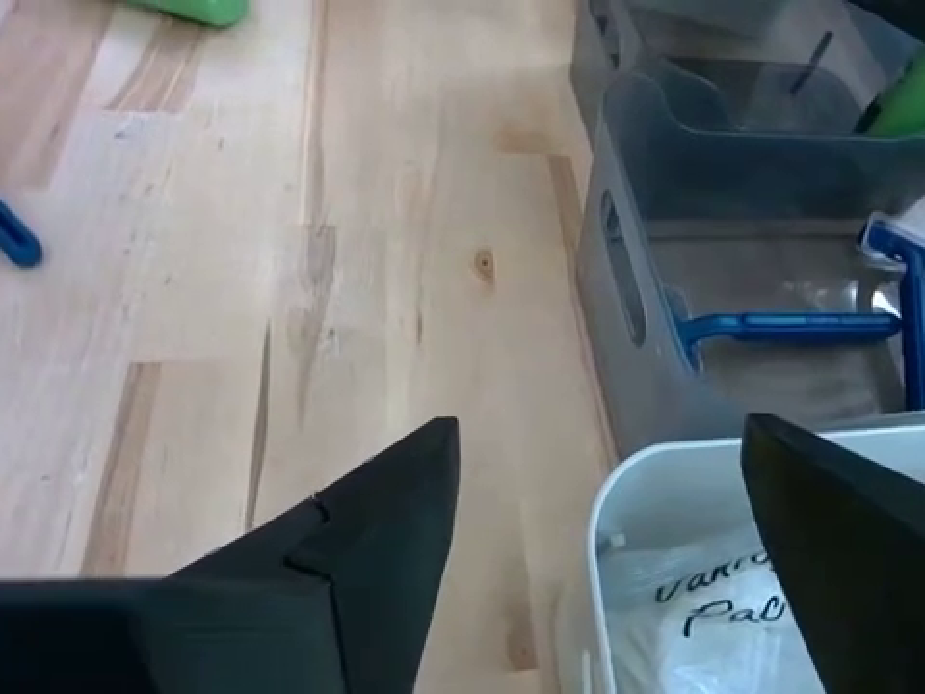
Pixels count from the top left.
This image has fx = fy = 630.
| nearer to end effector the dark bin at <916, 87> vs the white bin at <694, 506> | The white bin |
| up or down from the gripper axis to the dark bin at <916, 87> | Up |
